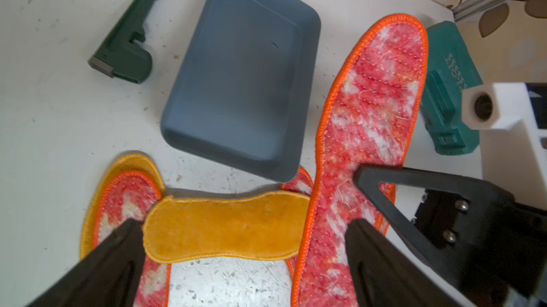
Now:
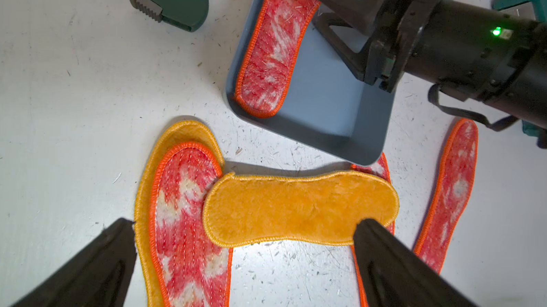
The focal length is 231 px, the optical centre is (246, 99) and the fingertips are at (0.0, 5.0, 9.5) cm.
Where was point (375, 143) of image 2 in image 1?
[293, 159]
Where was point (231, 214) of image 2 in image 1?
[168, 231]
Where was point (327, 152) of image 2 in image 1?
[256, 174]
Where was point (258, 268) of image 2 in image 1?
[198, 287]
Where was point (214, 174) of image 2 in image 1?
[154, 198]
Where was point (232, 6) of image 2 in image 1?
[173, 63]
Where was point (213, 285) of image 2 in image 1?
[151, 302]
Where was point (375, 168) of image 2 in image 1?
[302, 187]
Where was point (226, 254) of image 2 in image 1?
[164, 271]
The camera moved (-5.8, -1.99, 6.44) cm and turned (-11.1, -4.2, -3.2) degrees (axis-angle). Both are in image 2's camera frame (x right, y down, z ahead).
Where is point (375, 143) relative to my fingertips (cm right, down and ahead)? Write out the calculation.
Same point in image 1: (293, 159)
Lens distortion: small
With the camera's turn undone = (293, 159) rotated by (11.1, 4.2, 3.2) degrees = (307, 117)
Parallax in x = 307 - 375 = -68 px
Pixels from centre = 307 - 246 = 61 px
Depth = (focal length * move right - pixels from centre * move ahead) / parallax = (231 * (-5.8) - 61 * 6.44) / (-68) = (-1339.8 - 392.84) / (-68) = -1732.64 / (-68) = 25.5 cm
Right of the camera ~ 14.3 cm
Down from the camera ~ 4.5 cm
Offset = (right, down, depth) - fingertips = (14.3, 4.5, 25.5) - (0.0, 5.0, 9.5) = (14.3, -0.5, 16.0) cm
Would closing now pinch that exact spot? no
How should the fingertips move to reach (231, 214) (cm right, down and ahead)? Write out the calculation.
Same point in image 1: (168, 231)
Lens distortion: small
With the camera's turn undone = (168, 231) rotated by (11.1, 4.2, 3.2) degrees = (187, 171)
Parallax in x = 187 - 231 = -44 px
Pixels from centre = 187 - 246 = -59 px
Depth = (focal length * move right - pixels from centre * move ahead) / parallax = (231 * (-5.8) - (-59) * 6.44) / (-44) = (-1339.8 - (-379.96)) / (-44) = -959.84 / (-44) = 21.8 cm
Right of the camera ~ -1.4 cm
Down from the camera ~ 10.1 cm
Offset = (right, down, depth) - fingertips = (-1.4, 10.1, 21.8) - (0.0, 5.0, 9.5) = (-1.4, 5.1, 12.3) cm
Would closing now pinch that exact spot? no
